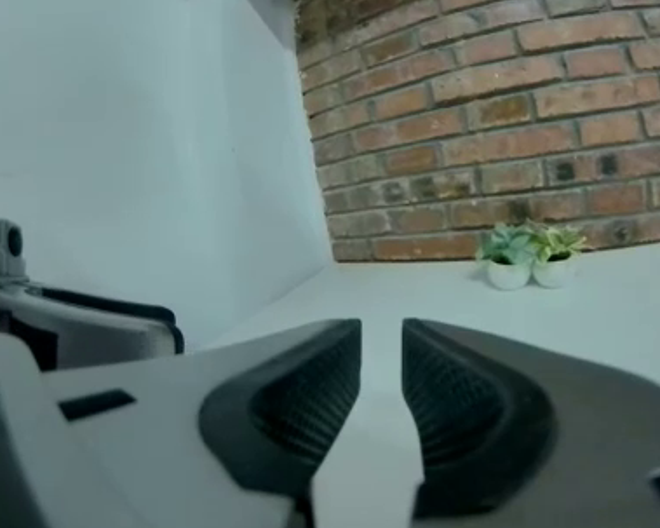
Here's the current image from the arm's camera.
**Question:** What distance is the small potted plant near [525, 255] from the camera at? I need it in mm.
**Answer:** It's 291 mm away.

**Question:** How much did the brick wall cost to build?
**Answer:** Can't tell from the photo.

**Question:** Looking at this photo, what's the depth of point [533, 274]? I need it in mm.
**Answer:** 309 mm, roughly.

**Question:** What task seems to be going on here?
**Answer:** No clear task; the gripper is empty.

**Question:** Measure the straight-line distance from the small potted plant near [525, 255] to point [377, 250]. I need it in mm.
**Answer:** Roughly 321 mm.

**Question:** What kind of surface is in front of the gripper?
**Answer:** A plain white surface.

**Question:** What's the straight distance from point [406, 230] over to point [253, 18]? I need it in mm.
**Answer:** It's about 584 mm.

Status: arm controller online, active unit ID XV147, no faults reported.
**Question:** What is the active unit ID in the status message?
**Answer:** XV147

